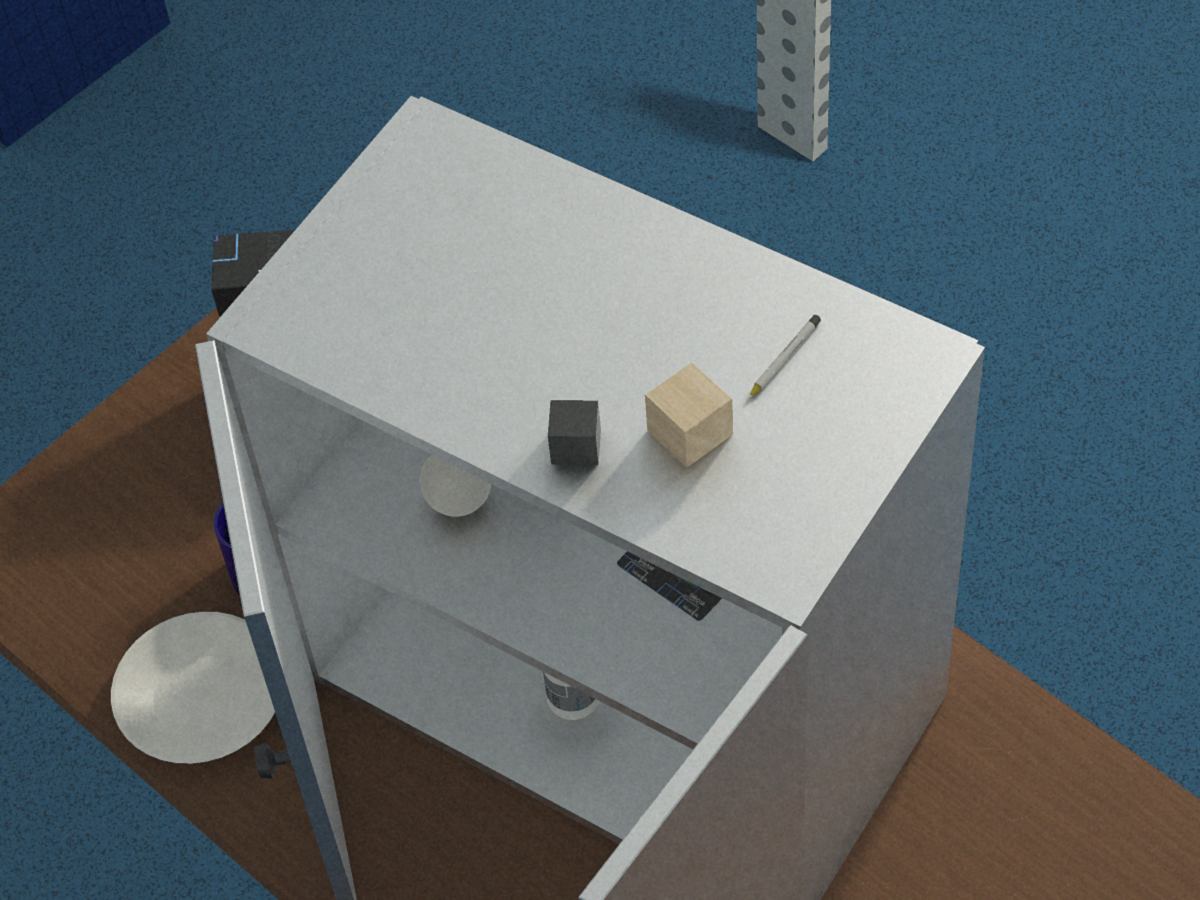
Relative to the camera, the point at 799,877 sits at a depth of 201 cm.
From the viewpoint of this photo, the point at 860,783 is 210 cm away.
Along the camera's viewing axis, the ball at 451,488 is 204 cm out.
